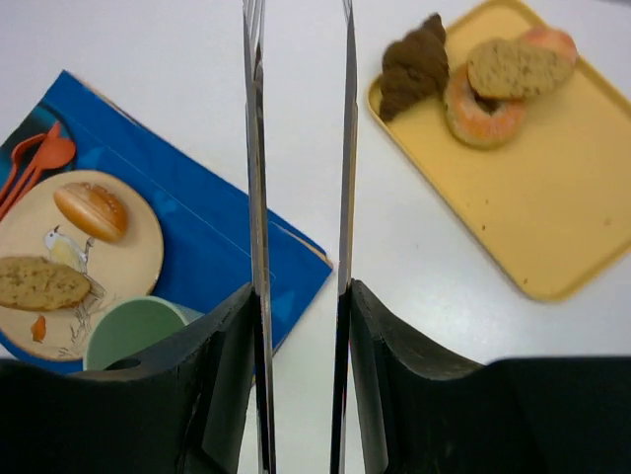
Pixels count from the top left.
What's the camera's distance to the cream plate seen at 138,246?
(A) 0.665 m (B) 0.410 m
(B)
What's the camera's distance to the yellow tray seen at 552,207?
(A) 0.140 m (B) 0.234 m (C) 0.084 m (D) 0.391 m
(D)
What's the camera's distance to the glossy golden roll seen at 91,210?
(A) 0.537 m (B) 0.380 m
(B)
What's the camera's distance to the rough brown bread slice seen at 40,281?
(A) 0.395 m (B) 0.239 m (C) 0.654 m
(A)
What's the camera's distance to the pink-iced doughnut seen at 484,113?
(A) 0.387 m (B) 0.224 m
(A)
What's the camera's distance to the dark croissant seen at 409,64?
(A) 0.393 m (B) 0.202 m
(A)
